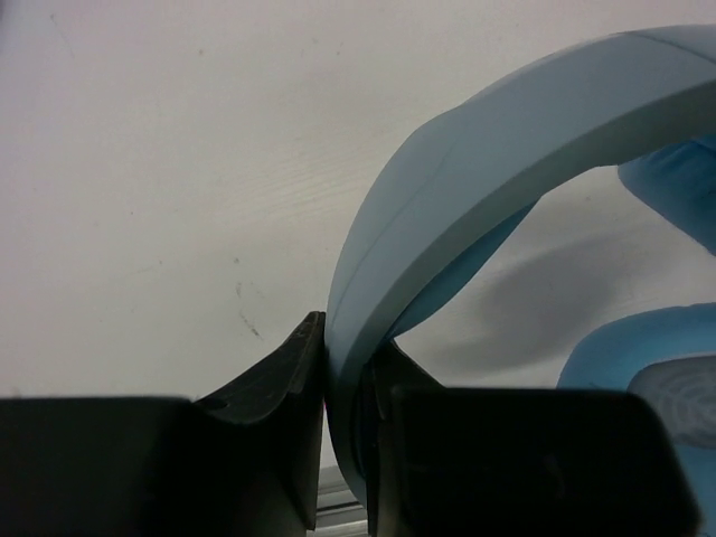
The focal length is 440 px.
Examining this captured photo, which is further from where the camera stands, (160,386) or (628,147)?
(160,386)

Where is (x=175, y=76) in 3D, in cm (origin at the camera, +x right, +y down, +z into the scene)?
(-13.7, -14.5, 31.8)

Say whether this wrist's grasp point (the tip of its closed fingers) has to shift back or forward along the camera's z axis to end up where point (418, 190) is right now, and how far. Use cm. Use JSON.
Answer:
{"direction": "back", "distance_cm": 5.1}

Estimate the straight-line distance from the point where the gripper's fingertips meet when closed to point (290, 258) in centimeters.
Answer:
17.8

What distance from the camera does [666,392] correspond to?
161 mm

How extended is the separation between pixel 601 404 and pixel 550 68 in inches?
3.29

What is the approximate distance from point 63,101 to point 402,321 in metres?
0.358

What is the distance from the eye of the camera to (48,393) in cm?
35.8

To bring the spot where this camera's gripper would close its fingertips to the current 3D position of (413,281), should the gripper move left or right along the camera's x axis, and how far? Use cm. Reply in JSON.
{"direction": "right", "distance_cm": 1.7}

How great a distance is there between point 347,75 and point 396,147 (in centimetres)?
6.0

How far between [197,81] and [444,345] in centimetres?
26.2

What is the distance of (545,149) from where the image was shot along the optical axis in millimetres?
81

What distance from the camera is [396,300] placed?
9.6 cm

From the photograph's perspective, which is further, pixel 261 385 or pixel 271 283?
pixel 271 283

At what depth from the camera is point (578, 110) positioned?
0.271 ft

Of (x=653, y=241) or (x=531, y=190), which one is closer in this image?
(x=531, y=190)

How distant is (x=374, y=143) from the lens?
11.94 inches

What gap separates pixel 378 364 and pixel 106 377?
33.5cm

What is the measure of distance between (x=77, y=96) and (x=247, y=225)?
0.167m

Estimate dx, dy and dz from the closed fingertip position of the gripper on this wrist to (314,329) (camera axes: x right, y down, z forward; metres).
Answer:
(-0.007, -0.001, -0.026)

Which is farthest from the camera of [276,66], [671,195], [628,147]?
[276,66]

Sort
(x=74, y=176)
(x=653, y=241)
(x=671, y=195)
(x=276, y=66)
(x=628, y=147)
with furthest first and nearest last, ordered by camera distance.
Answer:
(x=74, y=176) → (x=276, y=66) → (x=653, y=241) → (x=671, y=195) → (x=628, y=147)

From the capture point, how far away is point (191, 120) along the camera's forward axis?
0.320 metres

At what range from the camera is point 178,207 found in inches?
12.89

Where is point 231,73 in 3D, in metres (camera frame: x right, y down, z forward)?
(-0.094, -0.145, 0.312)

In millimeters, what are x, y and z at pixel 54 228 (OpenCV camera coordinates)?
(-244, -36, 343)

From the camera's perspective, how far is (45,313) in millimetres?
352
